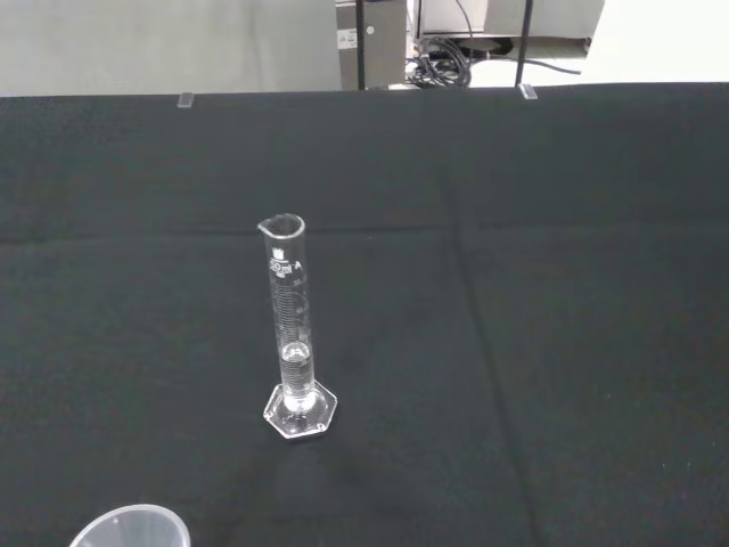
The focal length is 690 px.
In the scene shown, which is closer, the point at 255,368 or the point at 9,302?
the point at 255,368

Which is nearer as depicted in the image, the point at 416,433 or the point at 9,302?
the point at 416,433

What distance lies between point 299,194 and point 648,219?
0.403 metres

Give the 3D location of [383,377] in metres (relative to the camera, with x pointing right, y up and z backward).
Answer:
(0.014, -0.092, -0.616)

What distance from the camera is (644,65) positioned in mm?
1424

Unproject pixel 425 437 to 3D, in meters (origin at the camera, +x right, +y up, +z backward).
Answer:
(0.047, -0.133, -0.569)

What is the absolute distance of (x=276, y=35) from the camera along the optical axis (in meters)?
1.736

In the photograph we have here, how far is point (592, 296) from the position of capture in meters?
0.698

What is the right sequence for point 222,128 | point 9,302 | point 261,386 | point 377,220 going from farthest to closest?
point 222,128
point 377,220
point 9,302
point 261,386

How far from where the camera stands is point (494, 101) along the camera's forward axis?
100.5 centimetres

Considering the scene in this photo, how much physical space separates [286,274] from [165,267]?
29.9 centimetres

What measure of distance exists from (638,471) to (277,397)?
0.295 m

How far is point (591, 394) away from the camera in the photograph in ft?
1.981

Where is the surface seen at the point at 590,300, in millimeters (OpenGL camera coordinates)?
(221, -25, -694)

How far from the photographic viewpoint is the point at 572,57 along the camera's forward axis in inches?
102.33

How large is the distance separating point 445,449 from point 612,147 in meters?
0.532

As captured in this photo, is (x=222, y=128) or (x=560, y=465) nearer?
(x=560, y=465)

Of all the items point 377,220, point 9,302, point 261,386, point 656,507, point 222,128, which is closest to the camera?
point 656,507

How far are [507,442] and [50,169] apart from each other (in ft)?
2.107

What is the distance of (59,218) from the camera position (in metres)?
0.790

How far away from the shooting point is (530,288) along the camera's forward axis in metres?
0.706

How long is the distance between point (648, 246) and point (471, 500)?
14.99 inches

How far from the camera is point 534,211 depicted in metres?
0.805
